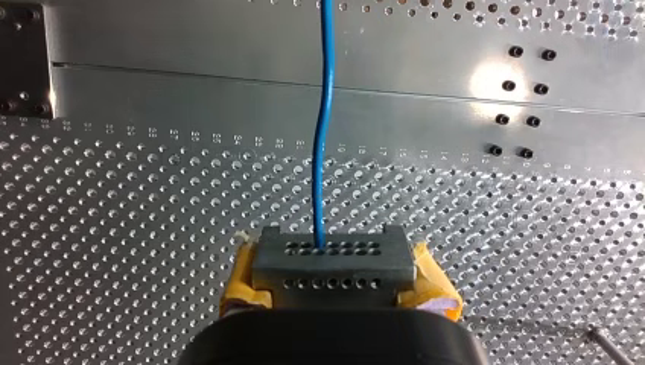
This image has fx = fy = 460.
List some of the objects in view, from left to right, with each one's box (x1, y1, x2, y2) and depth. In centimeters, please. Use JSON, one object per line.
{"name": "black metal plate", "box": [0, 3, 53, 119], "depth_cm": 41.4}
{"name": "black screw", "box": [0, 100, 17, 113], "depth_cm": 41.9}
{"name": "black screw", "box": [542, 49, 557, 61], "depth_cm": 40.8}

